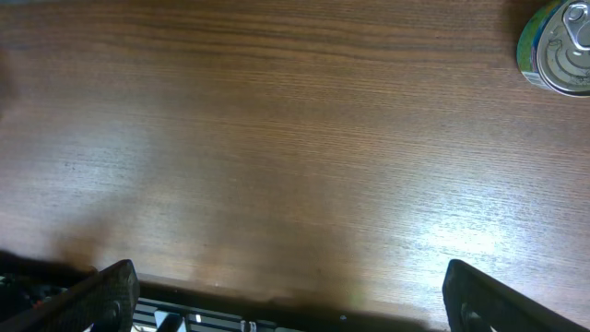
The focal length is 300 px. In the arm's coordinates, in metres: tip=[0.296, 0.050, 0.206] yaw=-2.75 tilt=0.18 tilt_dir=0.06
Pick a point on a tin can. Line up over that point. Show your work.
Tin can: at (554, 42)
Going straight down, the gripper lands at: (331, 122)
Error right in the image ≈ 0.157 m
Error up in the image ≈ 0.071 m
Image right, in the arm's axes = (cos(yaw), sin(yaw)) = (cos(-2.75), sin(-2.75)) = (-0.924, -0.382)
Image up, in the arm's axes = (-sin(yaw), cos(yaw)) = (0.382, -0.924)
Move = error right × image right + error up × image up = 0.157 × (-0.924, -0.382) + 0.071 × (0.382, -0.924) = (-0.118, -0.126) m
New position = tip + move = (0.296, 0.050) + (-0.118, -0.126) = (0.178, -0.076) m
Distance to move = √((-0.118)² + (-0.126)²) = 0.173 m
Lined up to begin with (within 0.02 m)? 0.173 ≥ 0.02, so no
